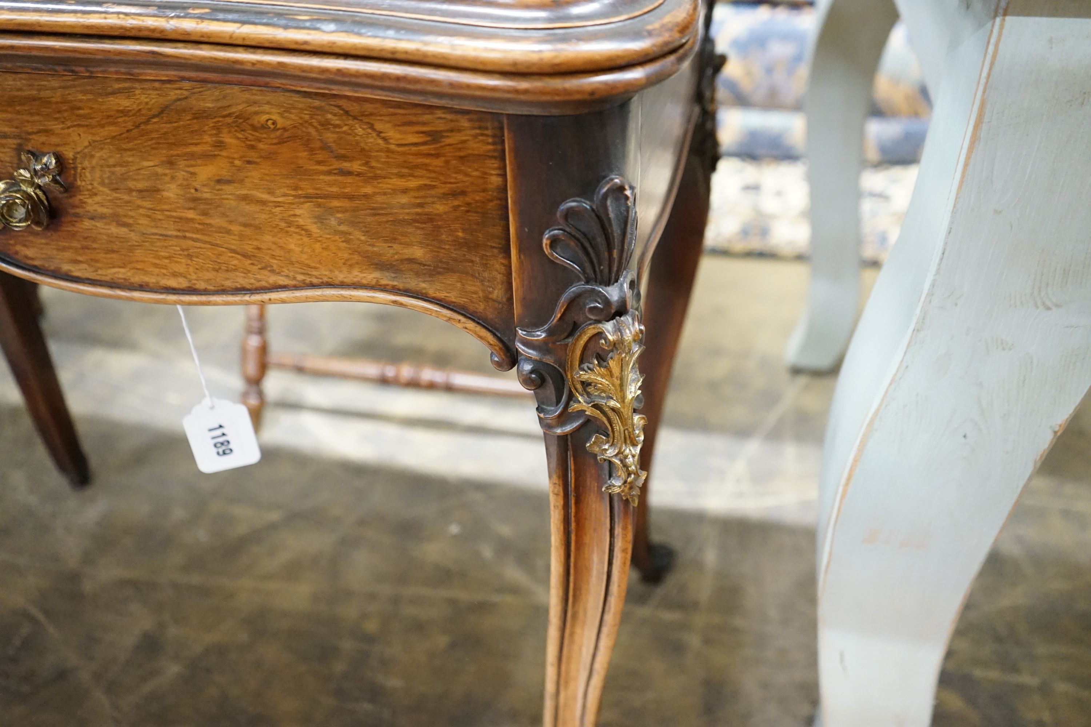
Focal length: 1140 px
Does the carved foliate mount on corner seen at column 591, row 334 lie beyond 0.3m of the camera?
yes
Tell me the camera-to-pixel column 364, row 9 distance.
0.535m
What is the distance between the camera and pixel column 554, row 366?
0.597m
